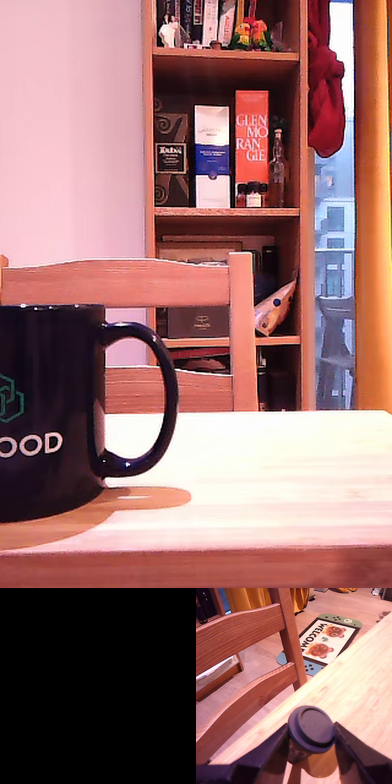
how far away is the welcome mat at column 322, row 640 from the camera in this shot
Use centimetres. Number only.
Answer: 152.1
What's the camera depth reading for the coffee capsule at column 311, row 726 in centimetres? Number only.
Answer: 12.0
I want to know how far the table at column 384, row 682 is from the camera. Use centimetres. Number only.
Answer: 20.7
Find the distance between the surface at column 309, row 671 and the camera. Use centimetres. Number only.
Answer: 127.2
What's the depth to the surface at column 225, row 670 in centimetres? Number only.
Answer: 121.5
How far from the coffee capsule at column 311, row 726 is the table at column 384, row 682 in centimetres? Number only.
Answer: 13.0
Find the distance between the surface at column 290, row 641 and the camera. Use centimetres. Number only.
Answer: 39.2
how far the surface at column 225, row 670 from the welcome mat at column 322, row 640
Use centimetres. Number only.
Answer: 79.3
